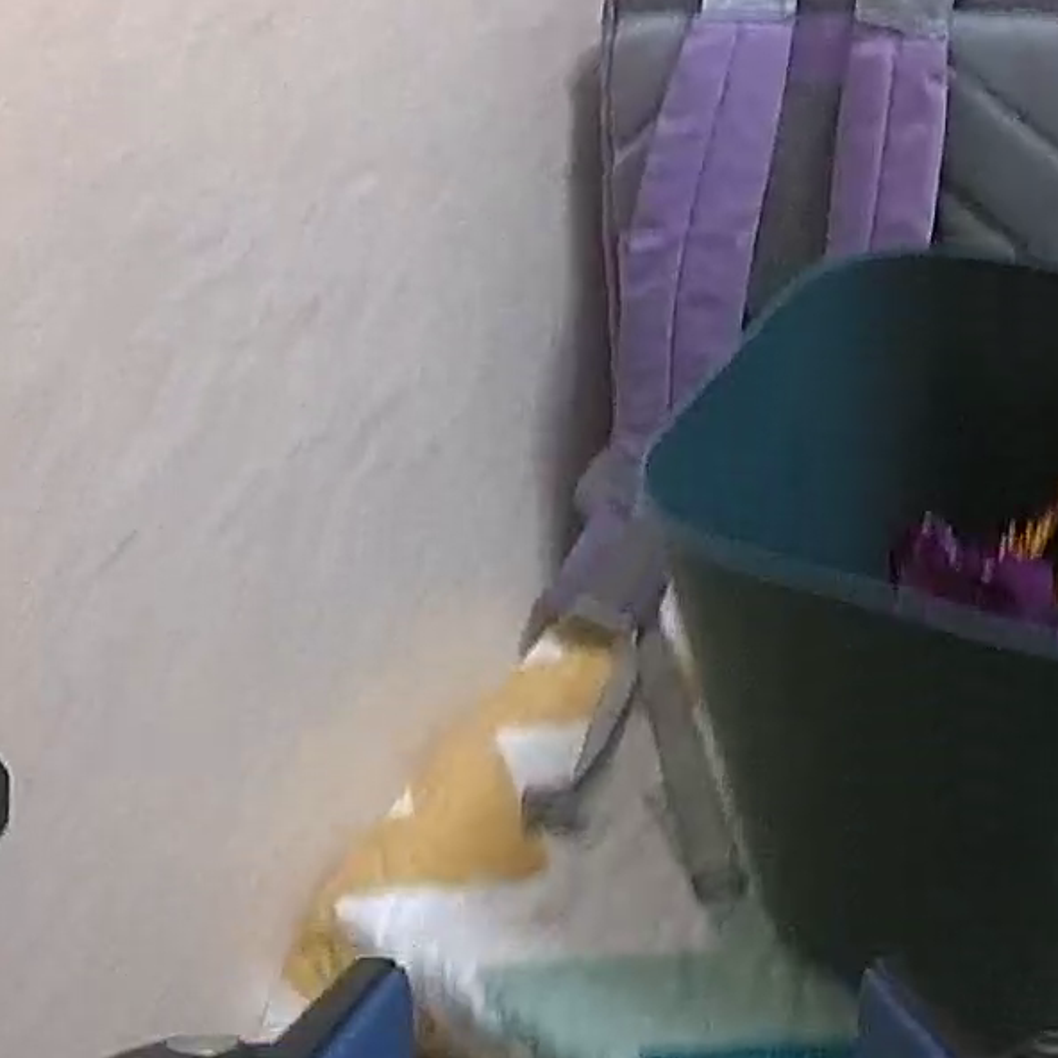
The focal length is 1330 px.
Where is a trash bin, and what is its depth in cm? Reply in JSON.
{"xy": [973, 803], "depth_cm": 45.9}
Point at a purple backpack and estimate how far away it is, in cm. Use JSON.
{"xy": [833, 68], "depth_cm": 62.2}
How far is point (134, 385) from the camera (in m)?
0.56
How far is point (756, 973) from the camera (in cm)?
64.9
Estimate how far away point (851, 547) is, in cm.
63.4
